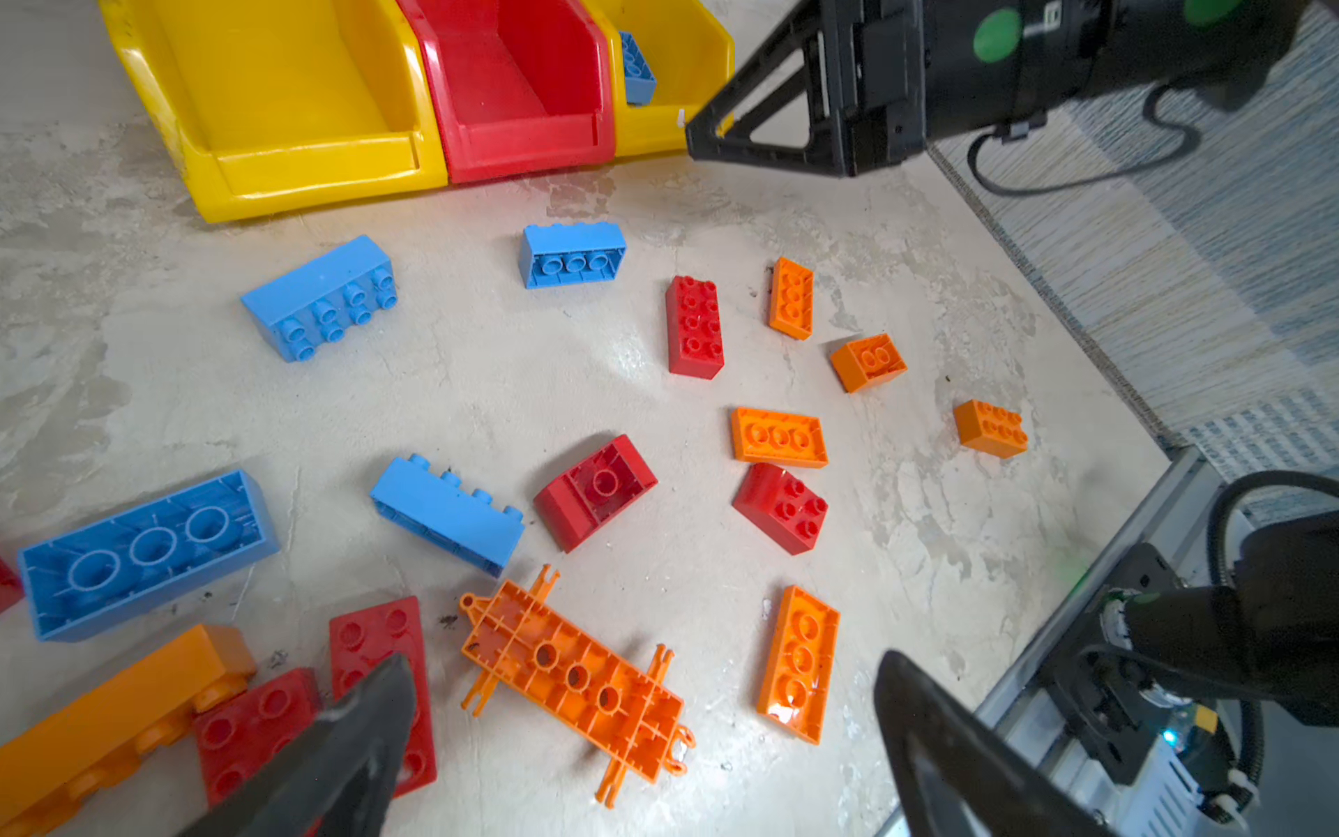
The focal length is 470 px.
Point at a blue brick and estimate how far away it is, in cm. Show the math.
Position in the image: (118, 568)
Opposite edges: (128, 511), (164, 603)
Span in the image = √((164 − 128)² + (603 − 511)²) = 99 px
Real span ≈ 3.5 cm
Depth = focal length × real span / span in the image = 470 × 3.5 / 99 = 16.6 cm
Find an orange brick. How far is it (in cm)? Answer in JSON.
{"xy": [792, 702], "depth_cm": 23.9}
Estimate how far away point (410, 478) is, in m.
0.201
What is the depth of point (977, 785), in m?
0.070
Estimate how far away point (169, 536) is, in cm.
17.7
